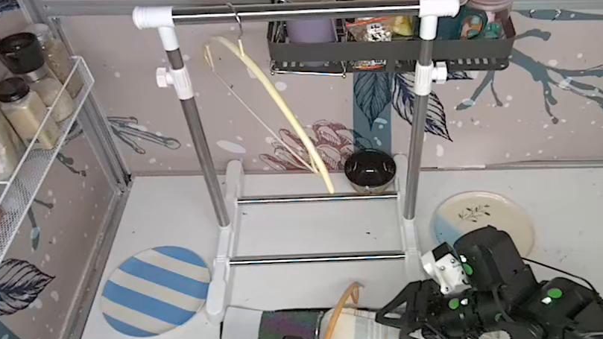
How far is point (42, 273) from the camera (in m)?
0.983
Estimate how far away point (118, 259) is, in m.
1.090
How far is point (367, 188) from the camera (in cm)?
114.4
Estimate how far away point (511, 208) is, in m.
1.166
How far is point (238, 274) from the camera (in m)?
1.067
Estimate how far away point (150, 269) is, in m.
1.072
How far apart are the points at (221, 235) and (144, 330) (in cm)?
22.5
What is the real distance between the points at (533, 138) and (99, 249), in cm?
100.5
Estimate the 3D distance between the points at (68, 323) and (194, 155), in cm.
43.8
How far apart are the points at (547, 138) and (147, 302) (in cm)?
94.2
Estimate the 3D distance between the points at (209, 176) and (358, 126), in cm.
39.0
